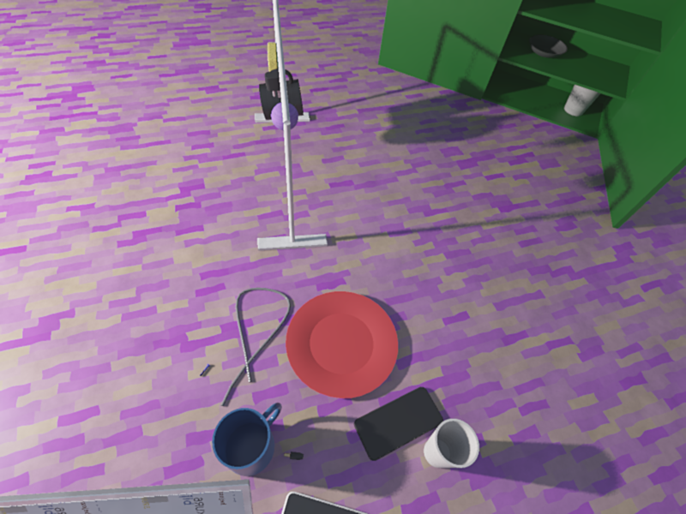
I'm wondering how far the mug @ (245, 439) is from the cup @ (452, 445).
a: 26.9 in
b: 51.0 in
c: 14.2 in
c
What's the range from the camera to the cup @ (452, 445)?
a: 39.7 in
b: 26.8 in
b
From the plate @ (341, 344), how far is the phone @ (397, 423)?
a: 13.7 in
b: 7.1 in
b
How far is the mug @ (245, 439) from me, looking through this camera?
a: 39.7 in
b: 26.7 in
b
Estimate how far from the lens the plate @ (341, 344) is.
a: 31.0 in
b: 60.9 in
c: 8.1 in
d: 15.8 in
a
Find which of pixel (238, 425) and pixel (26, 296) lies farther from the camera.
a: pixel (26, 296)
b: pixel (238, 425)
a
